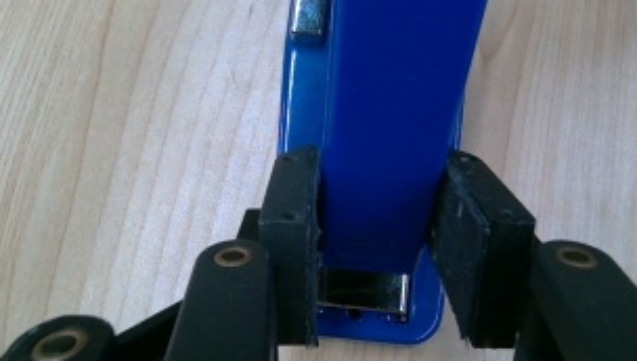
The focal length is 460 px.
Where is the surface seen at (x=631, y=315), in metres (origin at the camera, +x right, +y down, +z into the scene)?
(0.039, 0.017, 0.056)

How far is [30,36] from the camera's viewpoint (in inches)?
6.00

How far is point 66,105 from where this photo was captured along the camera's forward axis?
0.15 meters

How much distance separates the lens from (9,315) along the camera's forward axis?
0.13 meters

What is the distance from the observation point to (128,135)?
14.5cm

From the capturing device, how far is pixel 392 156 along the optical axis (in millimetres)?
81

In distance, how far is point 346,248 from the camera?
0.09 meters

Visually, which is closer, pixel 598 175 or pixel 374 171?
pixel 374 171

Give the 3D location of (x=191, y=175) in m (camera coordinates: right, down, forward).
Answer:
(-0.039, -0.002, 0.142)

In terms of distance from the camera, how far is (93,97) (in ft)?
0.48

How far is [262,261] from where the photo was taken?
70mm

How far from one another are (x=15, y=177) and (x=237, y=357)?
0.406 ft

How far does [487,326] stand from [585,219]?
84 mm

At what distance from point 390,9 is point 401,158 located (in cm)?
2.6

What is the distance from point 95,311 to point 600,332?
12.8 centimetres

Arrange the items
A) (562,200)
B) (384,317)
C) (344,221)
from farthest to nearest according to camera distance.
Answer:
(562,200), (384,317), (344,221)

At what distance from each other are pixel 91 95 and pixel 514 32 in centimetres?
14.1

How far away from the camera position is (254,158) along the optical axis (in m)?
0.14

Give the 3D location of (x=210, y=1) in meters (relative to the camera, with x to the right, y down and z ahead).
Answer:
(-0.037, -0.061, 0.155)

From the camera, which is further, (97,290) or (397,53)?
(97,290)

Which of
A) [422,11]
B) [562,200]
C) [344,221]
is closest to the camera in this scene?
[422,11]

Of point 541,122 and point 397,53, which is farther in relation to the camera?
point 541,122
